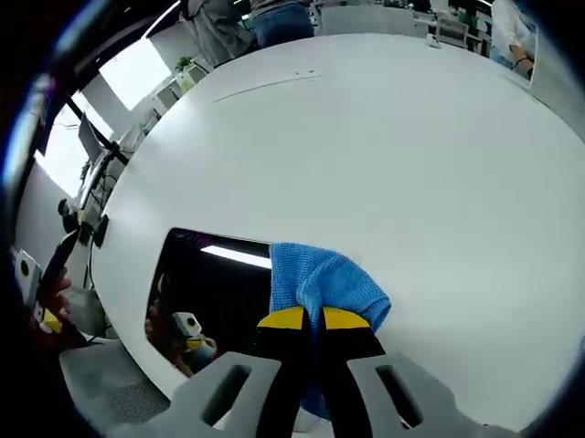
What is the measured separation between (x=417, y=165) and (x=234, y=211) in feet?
0.642

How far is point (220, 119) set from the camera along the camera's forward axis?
1.037 ft

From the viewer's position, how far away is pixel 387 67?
0.899 ft

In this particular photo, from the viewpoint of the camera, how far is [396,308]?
0.117m

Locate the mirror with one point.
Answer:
(206, 292)

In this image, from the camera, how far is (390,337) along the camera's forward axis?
109 millimetres

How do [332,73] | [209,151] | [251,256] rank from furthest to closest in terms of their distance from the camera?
[332,73] > [209,151] > [251,256]

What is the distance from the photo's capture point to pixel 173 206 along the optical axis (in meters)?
0.237

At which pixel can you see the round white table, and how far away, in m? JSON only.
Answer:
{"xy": [394, 138], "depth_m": 0.184}

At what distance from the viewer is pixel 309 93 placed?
10.67 inches

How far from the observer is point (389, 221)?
147mm

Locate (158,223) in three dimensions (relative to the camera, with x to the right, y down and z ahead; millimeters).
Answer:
(-220, 1, 235)

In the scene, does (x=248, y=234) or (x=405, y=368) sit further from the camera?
(x=248, y=234)

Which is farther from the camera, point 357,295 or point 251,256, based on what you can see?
point 251,256

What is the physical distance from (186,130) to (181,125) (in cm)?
7.7

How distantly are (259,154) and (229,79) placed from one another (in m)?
0.485

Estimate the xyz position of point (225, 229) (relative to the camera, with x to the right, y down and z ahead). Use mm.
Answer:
(-80, 8, 188)

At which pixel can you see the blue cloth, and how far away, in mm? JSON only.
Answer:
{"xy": [322, 277], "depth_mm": 113}

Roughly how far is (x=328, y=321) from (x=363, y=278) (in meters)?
0.038

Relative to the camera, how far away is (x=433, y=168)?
157 mm
